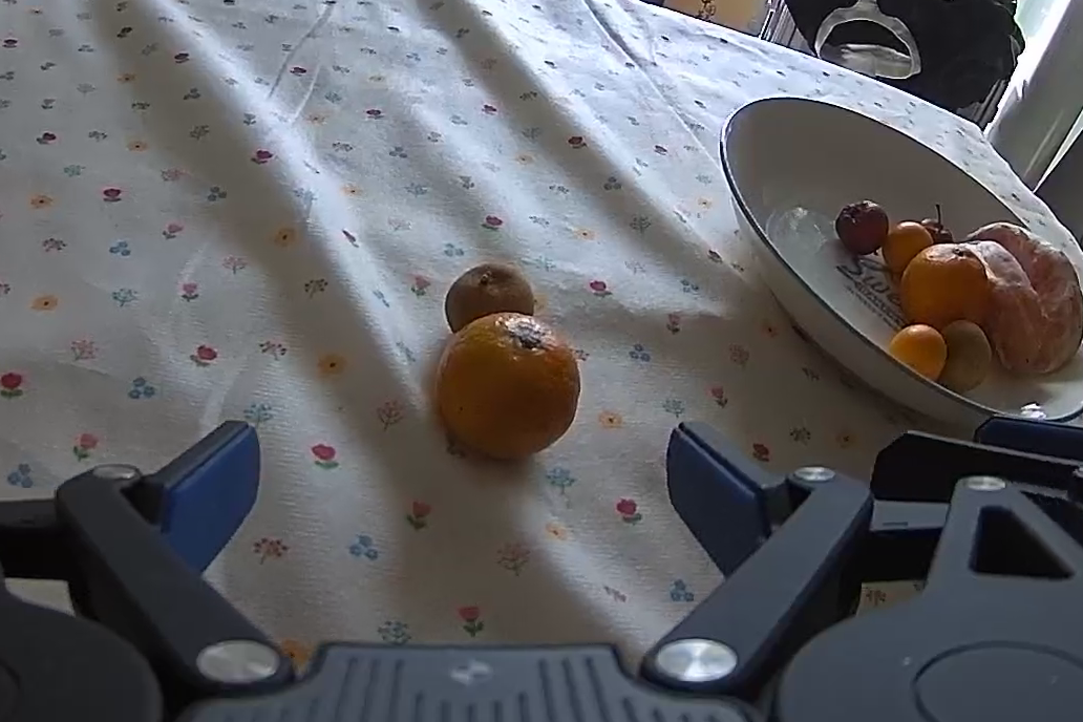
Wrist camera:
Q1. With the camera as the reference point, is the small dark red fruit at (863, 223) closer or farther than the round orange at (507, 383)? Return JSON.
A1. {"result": "farther"}

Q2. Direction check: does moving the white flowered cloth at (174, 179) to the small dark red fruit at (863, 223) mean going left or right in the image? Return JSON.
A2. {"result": "right"}

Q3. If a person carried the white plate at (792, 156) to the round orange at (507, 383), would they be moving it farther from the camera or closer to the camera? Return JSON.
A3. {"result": "closer"}

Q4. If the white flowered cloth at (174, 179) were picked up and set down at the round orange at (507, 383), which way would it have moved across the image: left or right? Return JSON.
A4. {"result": "right"}

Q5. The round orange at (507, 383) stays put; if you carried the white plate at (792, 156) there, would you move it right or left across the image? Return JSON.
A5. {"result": "left"}

